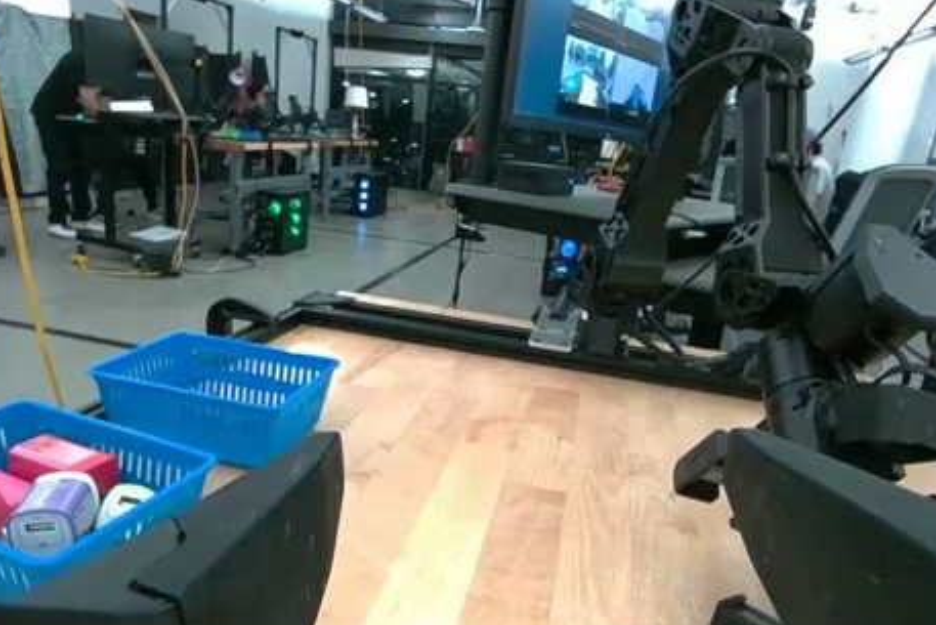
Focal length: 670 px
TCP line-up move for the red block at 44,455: left by 9.8 inches and down by 5.2 inches
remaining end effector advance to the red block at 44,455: 8.9 inches
